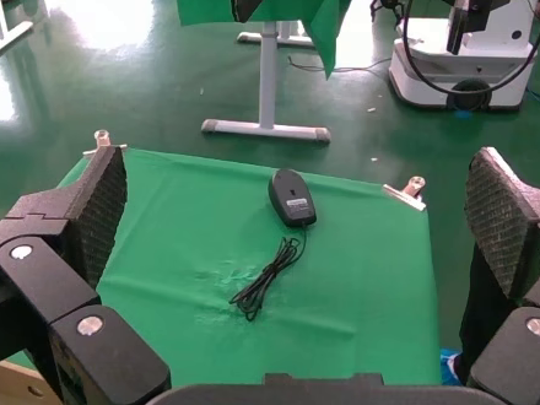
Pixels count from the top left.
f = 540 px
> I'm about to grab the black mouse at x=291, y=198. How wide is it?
about 0.064 meters
